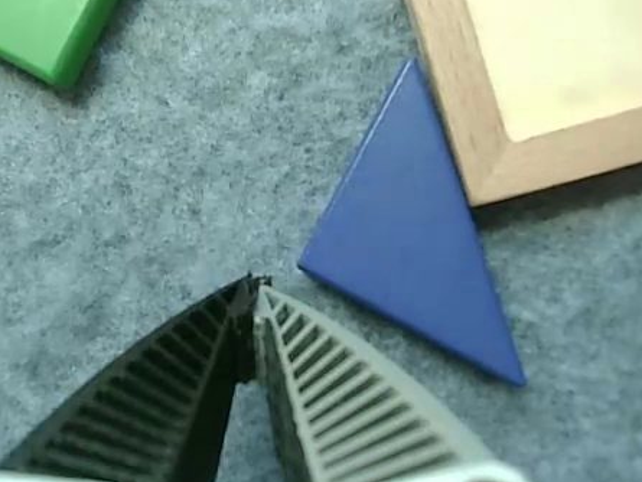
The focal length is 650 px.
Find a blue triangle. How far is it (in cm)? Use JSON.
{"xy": [413, 235], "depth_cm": 12.3}
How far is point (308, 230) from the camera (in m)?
0.135
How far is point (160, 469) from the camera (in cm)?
8.3
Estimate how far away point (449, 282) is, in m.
0.122
